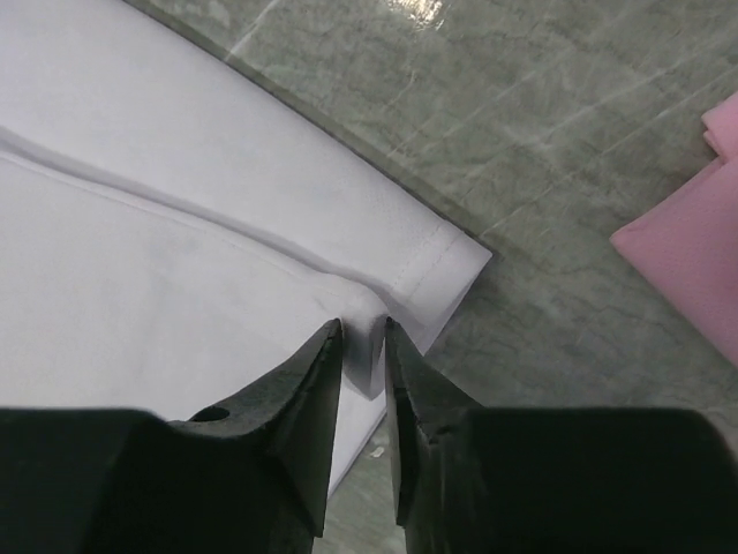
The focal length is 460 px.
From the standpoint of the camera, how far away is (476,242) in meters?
0.149

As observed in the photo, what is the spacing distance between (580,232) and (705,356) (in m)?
0.056

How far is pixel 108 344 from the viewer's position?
0.213 metres

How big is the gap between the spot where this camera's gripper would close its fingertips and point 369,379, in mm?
30

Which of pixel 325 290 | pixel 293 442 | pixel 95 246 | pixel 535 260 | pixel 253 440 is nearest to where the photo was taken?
pixel 253 440

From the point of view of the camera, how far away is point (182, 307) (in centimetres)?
19.2

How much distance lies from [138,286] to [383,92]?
0.133 m

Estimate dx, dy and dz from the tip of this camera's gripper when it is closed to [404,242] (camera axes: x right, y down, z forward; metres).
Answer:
(0.014, -0.029, 0.003)

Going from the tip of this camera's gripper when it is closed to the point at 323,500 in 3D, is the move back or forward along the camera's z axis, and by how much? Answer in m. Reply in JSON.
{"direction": "back", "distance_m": 0.040}

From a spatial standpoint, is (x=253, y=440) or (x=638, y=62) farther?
(x=638, y=62)

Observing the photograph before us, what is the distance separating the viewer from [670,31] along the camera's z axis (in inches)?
4.57

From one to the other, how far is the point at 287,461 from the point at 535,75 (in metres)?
0.119

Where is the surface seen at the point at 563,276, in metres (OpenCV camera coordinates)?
(0.059, 0.001, 0.145)

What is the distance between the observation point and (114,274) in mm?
196

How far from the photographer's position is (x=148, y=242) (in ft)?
0.606

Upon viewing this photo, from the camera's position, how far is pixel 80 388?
23.1cm

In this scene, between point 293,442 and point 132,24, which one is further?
point 132,24

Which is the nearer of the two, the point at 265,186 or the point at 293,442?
the point at 293,442

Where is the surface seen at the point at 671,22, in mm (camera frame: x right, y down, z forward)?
(76, -65, 115)

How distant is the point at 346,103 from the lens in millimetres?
145

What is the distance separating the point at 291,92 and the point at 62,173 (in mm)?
109

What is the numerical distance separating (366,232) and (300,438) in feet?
0.290

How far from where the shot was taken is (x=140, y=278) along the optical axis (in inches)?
7.61

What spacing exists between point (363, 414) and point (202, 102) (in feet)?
0.434

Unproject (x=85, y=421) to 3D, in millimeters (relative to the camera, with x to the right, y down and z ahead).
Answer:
(-22, 11, 34)

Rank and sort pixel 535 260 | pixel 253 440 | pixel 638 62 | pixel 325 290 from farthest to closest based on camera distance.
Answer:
pixel 325 290 > pixel 535 260 > pixel 638 62 > pixel 253 440

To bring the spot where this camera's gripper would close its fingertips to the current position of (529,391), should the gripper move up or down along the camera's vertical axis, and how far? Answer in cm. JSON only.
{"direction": "down", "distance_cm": 2.4}
